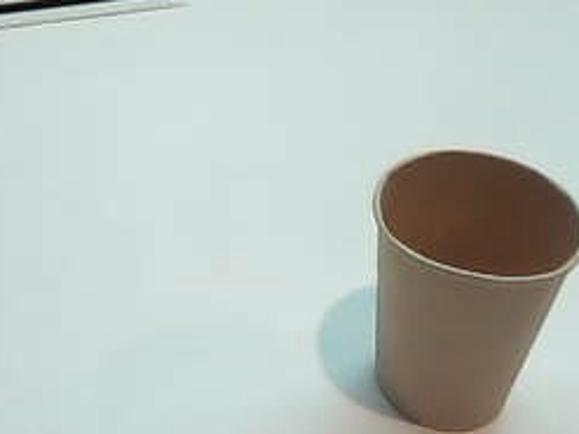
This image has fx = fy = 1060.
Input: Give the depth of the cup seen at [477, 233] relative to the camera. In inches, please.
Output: 17.1 inches
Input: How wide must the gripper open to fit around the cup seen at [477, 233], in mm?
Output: 64 millimeters
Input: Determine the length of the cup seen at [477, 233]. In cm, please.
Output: 10.7 centimeters
